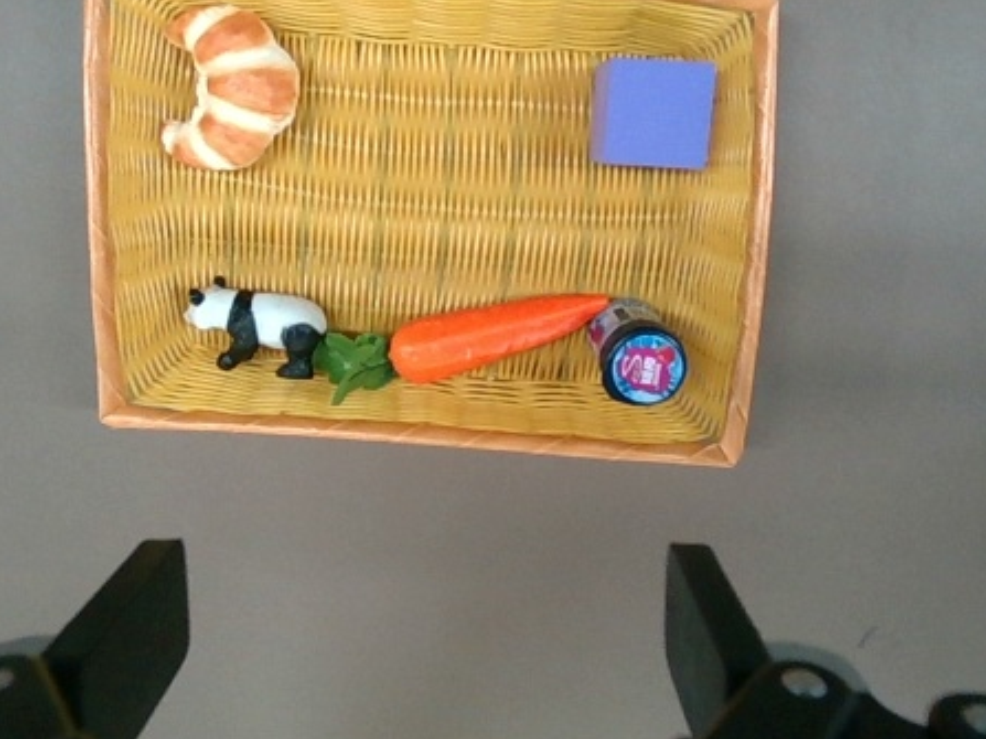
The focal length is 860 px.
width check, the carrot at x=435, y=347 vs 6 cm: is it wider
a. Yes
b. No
b. No
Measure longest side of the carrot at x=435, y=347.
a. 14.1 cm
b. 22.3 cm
a. 14.1 cm
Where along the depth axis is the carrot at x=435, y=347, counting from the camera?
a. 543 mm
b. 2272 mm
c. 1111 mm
a. 543 mm
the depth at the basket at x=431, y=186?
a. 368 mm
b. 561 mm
b. 561 mm
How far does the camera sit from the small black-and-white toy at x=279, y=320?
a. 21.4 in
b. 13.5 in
a. 21.4 in
